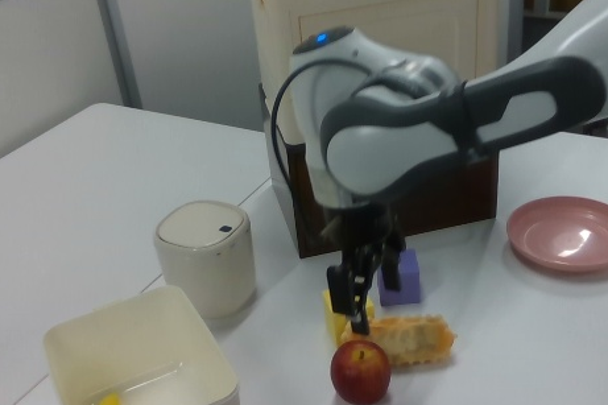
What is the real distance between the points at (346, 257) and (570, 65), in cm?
37.2
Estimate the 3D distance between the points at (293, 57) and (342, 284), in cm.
25.4
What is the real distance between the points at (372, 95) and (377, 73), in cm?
6.8
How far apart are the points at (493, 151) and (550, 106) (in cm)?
6.2
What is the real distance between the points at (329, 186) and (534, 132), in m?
0.266
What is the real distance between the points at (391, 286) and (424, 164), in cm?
34.1
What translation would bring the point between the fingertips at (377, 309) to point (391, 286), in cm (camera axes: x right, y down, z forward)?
1.9, -2.4, 3.0
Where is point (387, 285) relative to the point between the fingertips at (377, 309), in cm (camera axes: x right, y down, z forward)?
1.4, -2.6, 3.2
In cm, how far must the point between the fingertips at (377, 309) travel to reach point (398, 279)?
4.9
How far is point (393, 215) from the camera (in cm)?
97.4
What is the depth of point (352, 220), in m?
0.881
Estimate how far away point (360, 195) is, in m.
0.744
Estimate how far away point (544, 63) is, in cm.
63.5
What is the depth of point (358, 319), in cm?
92.6
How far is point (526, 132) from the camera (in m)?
0.657
